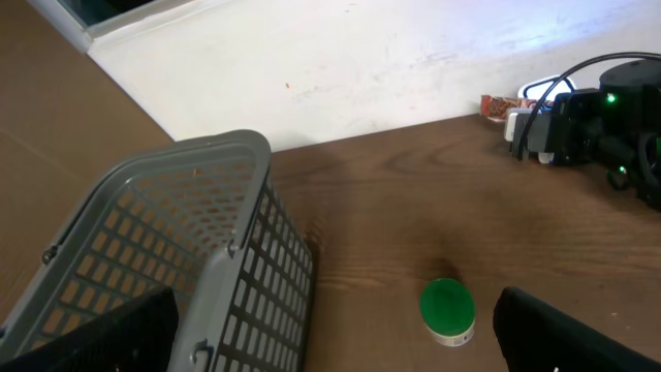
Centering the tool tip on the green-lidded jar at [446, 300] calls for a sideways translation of 142 mm right.
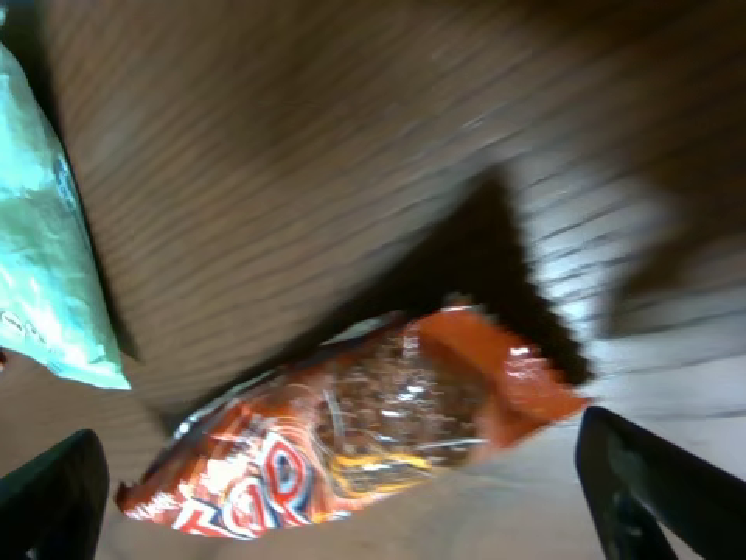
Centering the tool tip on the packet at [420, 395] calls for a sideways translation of 20 mm right.
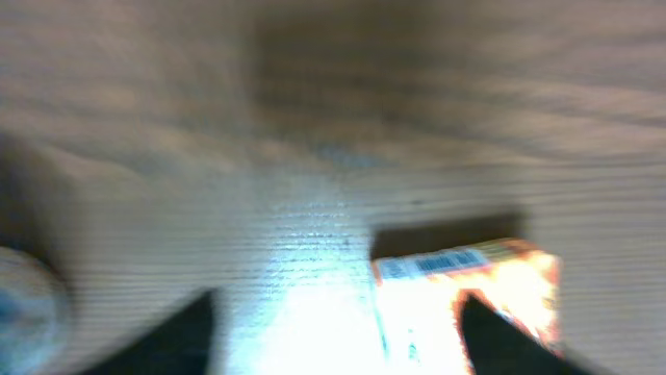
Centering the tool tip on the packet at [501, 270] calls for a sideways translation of 67 mm right.
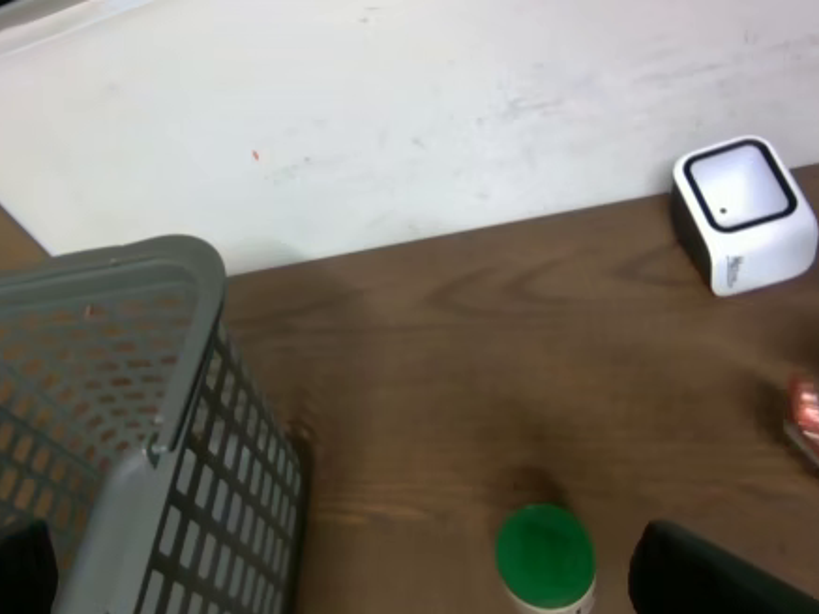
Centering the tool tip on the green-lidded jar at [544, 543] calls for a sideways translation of 142 mm right.
